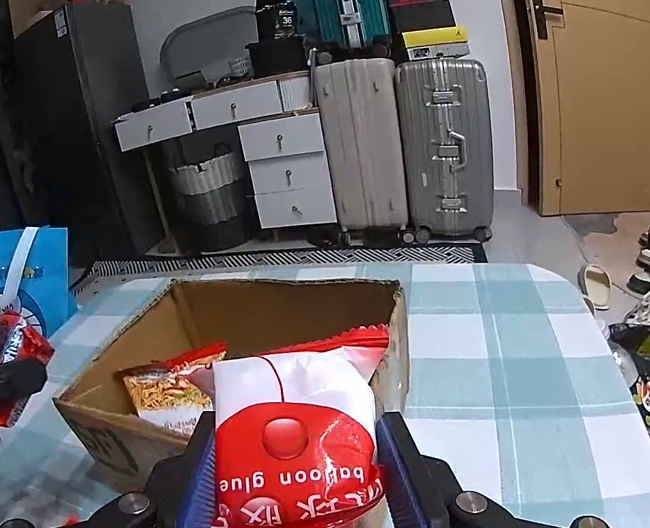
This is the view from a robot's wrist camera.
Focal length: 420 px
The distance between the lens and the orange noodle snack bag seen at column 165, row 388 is 0.26 meters.
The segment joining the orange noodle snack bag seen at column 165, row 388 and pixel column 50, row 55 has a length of 2.20 meters.
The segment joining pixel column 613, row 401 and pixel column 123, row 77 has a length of 2.39 meters.
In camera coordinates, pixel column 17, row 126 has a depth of 1.95 meters.
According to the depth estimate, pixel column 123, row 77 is 1.92 meters from the camera.
